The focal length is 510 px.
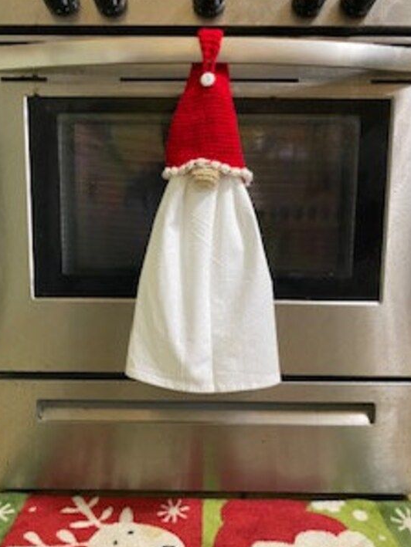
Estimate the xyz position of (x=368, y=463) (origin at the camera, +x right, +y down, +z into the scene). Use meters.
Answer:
(0.27, 0.31, 0.83)

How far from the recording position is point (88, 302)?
79 centimetres

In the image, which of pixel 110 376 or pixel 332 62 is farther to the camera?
pixel 110 376

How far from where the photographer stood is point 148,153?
766 millimetres

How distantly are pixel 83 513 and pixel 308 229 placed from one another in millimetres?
570

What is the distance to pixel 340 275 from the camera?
79 centimetres

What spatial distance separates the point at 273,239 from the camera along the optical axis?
0.79 meters

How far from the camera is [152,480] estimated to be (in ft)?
2.79

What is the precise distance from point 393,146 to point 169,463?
61 cm

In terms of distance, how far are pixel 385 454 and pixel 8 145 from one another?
2.50ft

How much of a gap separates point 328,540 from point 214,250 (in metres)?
0.46

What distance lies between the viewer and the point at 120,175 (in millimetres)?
771

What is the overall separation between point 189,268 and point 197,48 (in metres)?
0.30

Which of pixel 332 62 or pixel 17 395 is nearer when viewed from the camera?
pixel 332 62

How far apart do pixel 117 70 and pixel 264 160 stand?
0.25m

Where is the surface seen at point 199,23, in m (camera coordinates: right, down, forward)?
(-0.01, -0.37, 0.74)

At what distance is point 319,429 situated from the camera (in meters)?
0.82

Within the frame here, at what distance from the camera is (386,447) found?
82 centimetres

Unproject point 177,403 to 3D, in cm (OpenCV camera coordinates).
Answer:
(-5, 21, 83)

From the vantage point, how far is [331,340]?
2.62 ft
